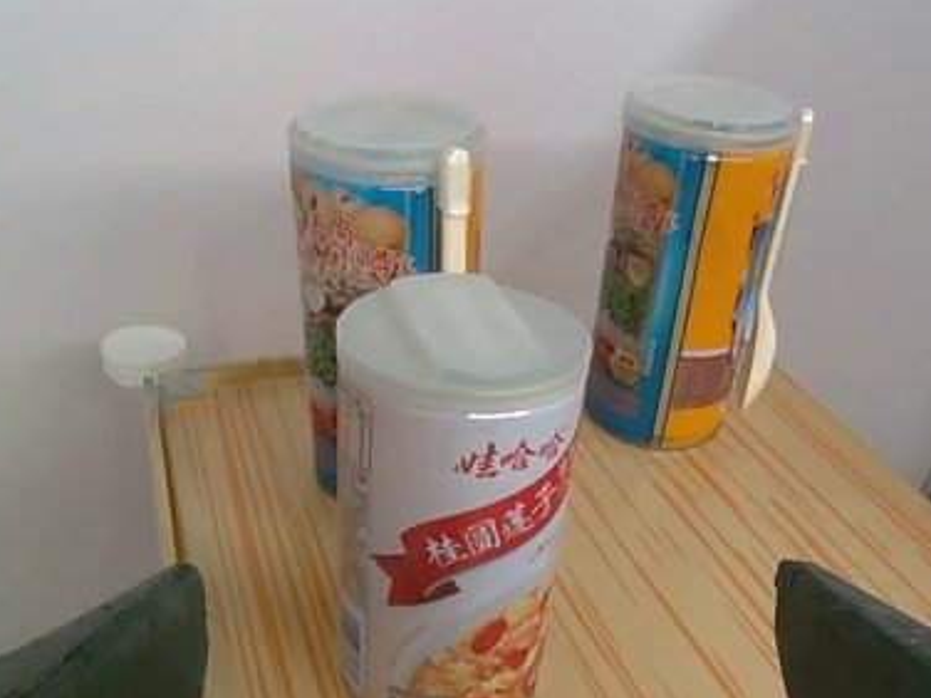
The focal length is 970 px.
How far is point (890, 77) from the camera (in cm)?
64.5
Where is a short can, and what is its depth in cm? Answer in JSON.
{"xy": [706, 144], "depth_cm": 34.8}
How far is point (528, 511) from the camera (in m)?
0.25
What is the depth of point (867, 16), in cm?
60.8
